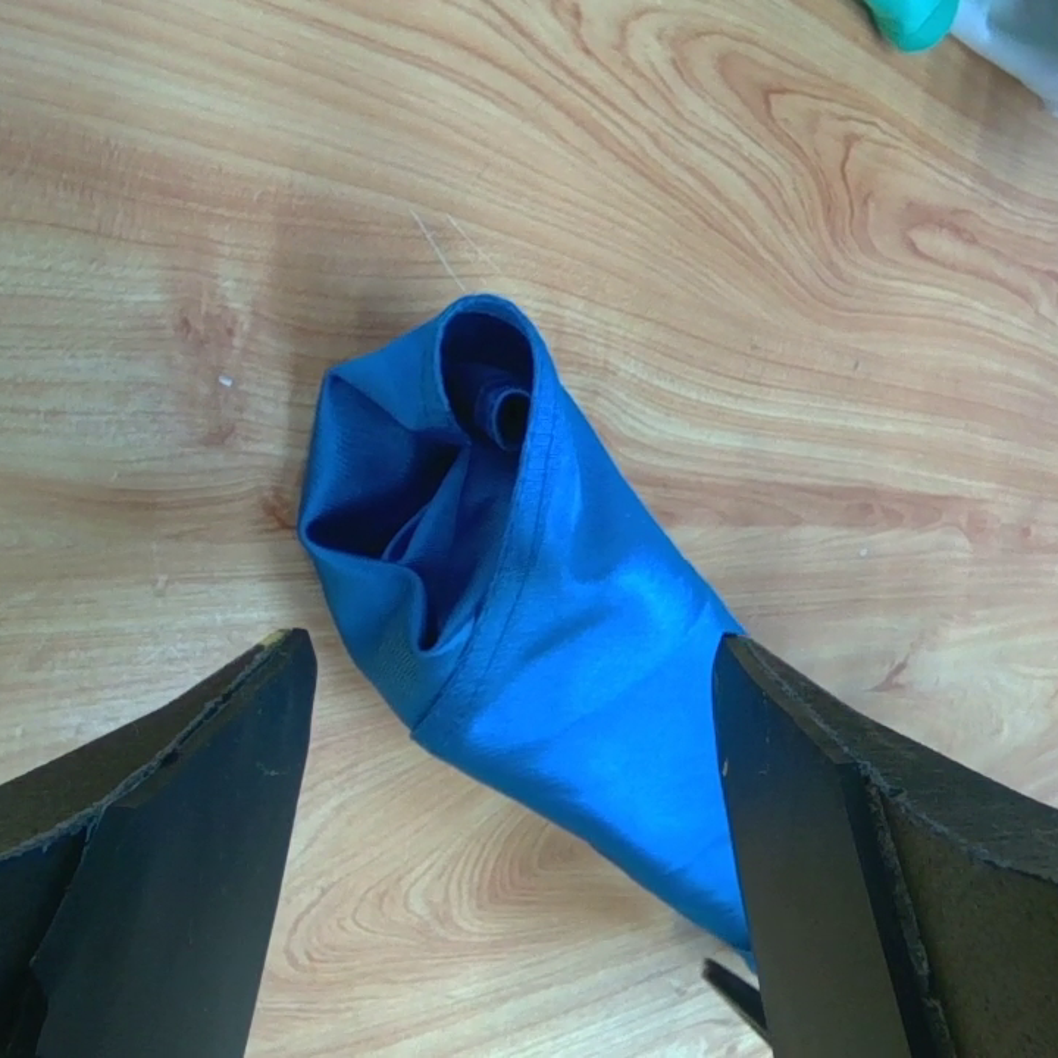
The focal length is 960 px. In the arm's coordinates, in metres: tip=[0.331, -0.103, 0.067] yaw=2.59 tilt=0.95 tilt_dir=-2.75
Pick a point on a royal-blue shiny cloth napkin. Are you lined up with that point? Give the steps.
Royal-blue shiny cloth napkin: at (534, 622)
Spot straight below the gripper: (422, 626)
Gap right in the picture ~ 0.019 m
Gap up in the picture ~ 0.000 m
Picture right, in the arm's axes = (cos(yaw), sin(yaw)) = (cos(2.59), sin(2.59)) = (-0.852, 0.524)
Picture up, in the arm's axes = (-sin(yaw), cos(yaw)) = (-0.524, -0.852)
Move = gap right * picture right + gap up * picture up = 0.019 * (-0.852, 0.524) + 0.000 * (-0.524, -0.852) = (-0.016, 0.010) m
Target = tip + move = (0.331, -0.103) + (-0.016, 0.010) = (0.315, -0.093) m
Distance to move = sqrt((-0.016)**2 + 0.010**2) = 0.019 m
Lined up (within 0.02 m)? 0.019 < 0.02, so yes
